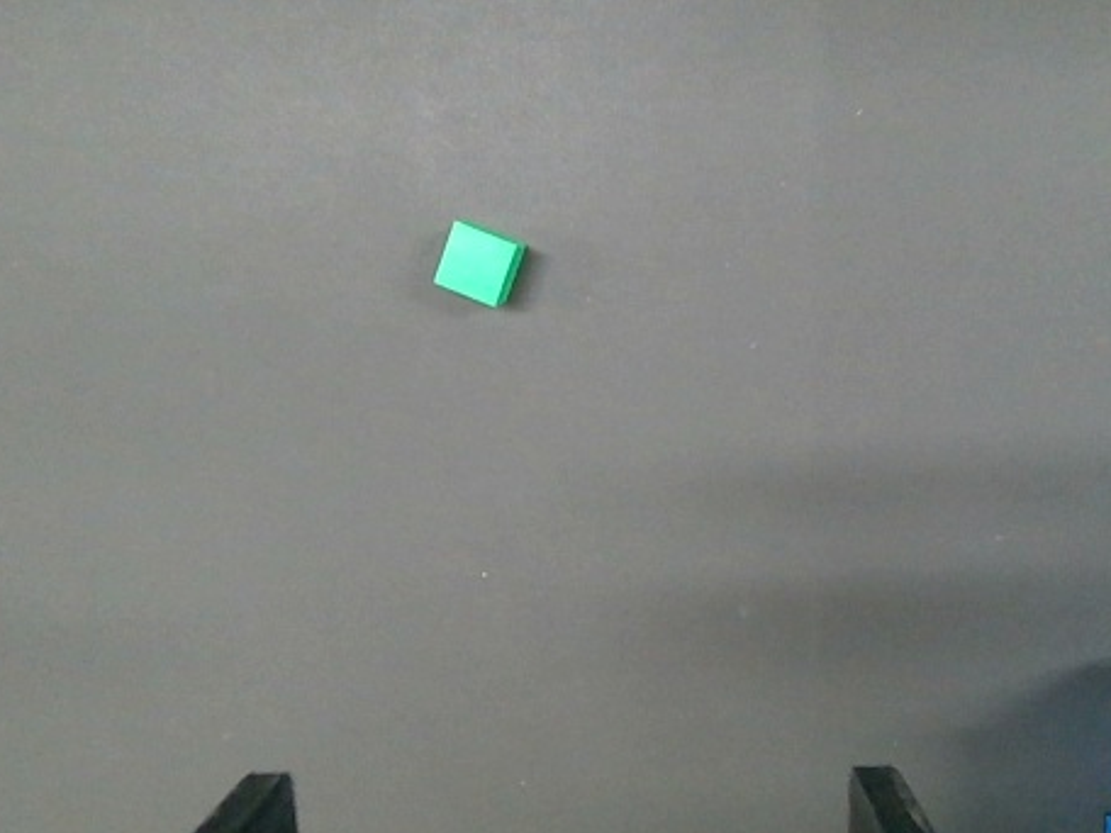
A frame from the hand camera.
Input: What's the actual width across the small bright green cube?
Output: about 3.9 cm
Input: how far away is the small bright green cube from the camera in this shot
Output: about 50.1 cm
